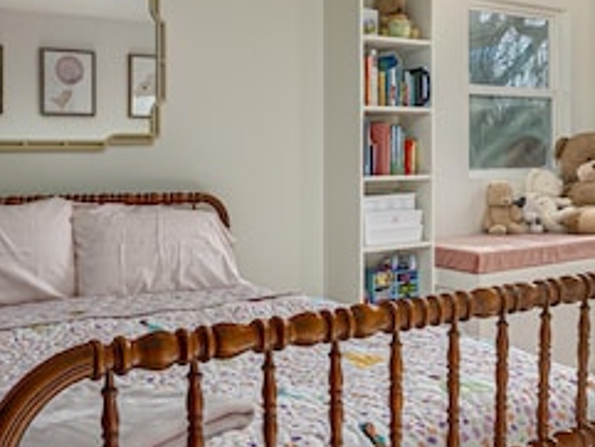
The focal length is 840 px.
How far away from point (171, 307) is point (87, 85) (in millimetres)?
1150

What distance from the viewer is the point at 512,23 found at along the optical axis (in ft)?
16.3

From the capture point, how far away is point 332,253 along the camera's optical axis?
4054 millimetres

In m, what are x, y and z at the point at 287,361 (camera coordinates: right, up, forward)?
(-0.02, -0.34, 2.04)

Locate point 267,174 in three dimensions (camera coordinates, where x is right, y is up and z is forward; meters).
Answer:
(-0.14, 0.23, 3.91)

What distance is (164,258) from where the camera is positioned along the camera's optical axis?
313 cm

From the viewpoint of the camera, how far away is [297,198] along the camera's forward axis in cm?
401

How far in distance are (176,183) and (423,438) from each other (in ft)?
7.59

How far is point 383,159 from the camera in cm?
401

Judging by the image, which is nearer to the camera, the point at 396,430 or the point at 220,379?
the point at 396,430

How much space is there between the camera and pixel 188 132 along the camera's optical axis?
3688 millimetres

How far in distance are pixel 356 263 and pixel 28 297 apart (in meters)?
1.58

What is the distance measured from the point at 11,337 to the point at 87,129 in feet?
4.12

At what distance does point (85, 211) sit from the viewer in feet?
10.5

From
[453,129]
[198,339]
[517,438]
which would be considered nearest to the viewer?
[198,339]

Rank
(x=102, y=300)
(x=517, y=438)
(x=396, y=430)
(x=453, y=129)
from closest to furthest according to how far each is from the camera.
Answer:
(x=396, y=430)
(x=517, y=438)
(x=102, y=300)
(x=453, y=129)

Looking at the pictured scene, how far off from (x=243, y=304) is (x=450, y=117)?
2269 mm

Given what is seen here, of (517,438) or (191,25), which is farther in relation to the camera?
(191,25)

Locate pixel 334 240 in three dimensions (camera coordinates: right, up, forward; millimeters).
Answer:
(180, -87, 4033)

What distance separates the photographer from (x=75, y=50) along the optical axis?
3403mm

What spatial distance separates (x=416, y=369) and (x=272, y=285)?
2.05m

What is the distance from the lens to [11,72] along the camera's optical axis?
3.27 m
